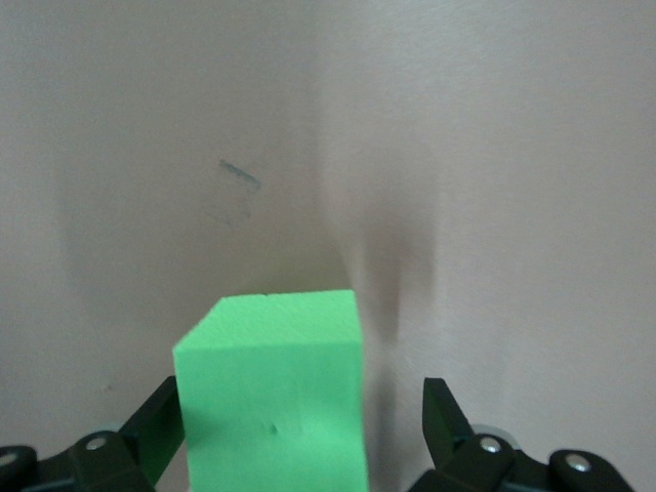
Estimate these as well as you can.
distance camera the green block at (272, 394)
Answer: ~12 cm
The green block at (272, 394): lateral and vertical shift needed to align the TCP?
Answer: 1 cm left, 2 cm up
